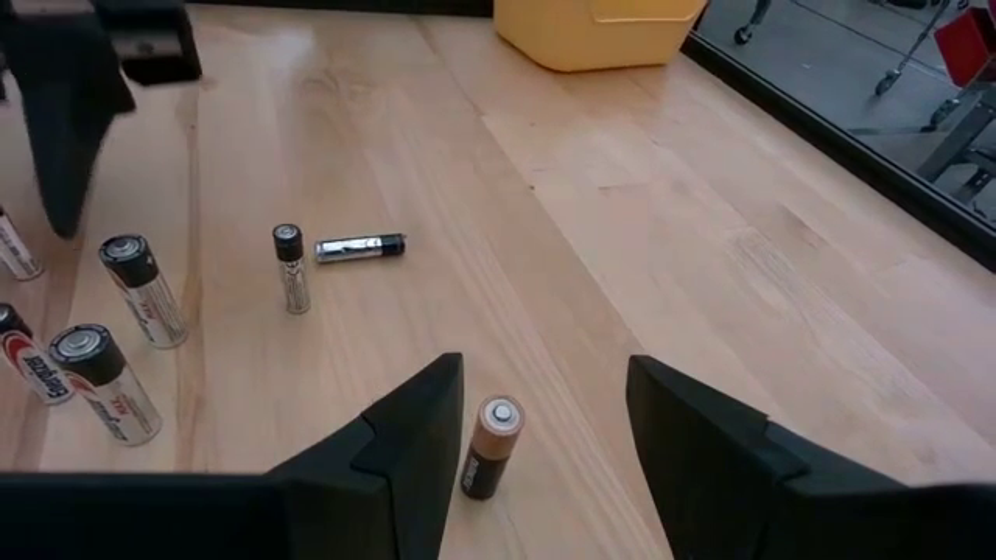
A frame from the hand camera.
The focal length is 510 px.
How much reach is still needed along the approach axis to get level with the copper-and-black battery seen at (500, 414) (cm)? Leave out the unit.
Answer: 3
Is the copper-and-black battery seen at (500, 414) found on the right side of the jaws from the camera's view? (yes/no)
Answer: No
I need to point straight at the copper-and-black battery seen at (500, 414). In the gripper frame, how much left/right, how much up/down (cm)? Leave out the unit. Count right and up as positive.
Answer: (-1, -3)
